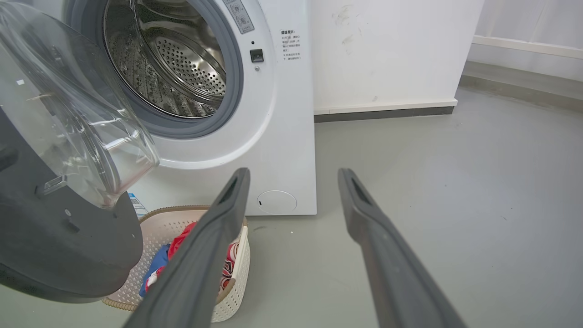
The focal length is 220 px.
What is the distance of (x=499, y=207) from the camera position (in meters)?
0.654

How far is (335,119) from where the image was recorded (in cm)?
112.1

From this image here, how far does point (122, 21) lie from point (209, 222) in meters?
0.842

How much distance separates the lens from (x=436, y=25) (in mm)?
855

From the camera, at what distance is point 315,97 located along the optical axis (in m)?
1.055

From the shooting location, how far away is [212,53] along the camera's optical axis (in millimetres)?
772

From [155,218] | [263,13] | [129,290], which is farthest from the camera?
[155,218]

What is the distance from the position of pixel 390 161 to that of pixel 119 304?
89.7cm

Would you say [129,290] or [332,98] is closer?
[129,290]

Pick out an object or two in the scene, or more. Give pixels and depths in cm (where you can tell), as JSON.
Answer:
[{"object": "basket", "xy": [232, 291], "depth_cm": 43.2}, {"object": "door", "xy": [55, 246]}]

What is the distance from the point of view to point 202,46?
29.89 inches

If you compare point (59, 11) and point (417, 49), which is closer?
point (59, 11)

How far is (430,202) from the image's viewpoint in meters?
0.699

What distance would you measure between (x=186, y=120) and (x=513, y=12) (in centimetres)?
159.8

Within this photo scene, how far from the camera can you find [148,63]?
2.479 ft

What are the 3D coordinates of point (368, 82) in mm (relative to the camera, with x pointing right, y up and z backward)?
(352, 355, -999)

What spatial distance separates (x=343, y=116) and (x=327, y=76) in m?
0.217

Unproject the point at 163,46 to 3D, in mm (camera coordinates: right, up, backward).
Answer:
(-433, 400, -766)
